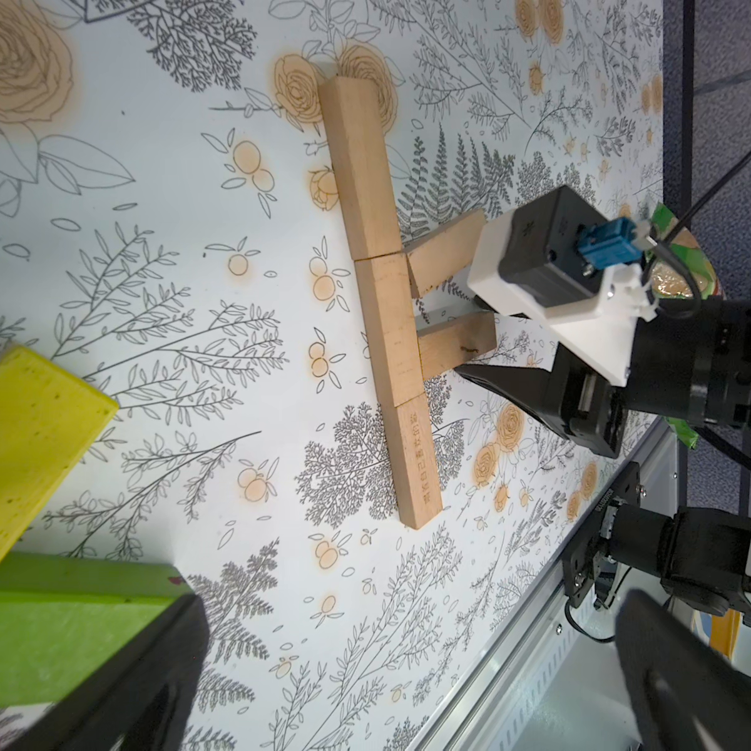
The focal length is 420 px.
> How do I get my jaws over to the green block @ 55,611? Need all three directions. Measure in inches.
4.0 inches to the left, 1.0 inches down and 0.7 inches forward.
